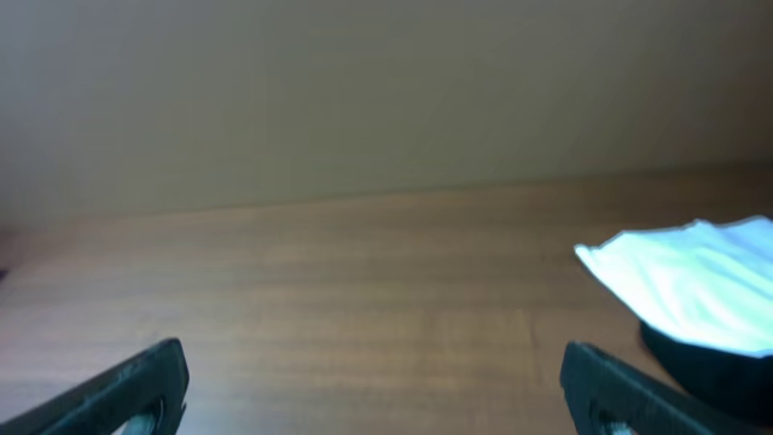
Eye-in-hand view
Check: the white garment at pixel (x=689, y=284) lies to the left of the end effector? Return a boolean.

false

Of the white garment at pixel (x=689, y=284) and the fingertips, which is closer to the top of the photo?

the white garment at pixel (x=689, y=284)

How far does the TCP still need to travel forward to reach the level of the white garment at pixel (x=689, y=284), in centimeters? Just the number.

25.5

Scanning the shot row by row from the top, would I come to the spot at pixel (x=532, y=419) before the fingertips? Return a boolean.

false

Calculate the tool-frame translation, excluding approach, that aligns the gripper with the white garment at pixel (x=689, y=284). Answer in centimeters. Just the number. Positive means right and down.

[30.4, 15.2]

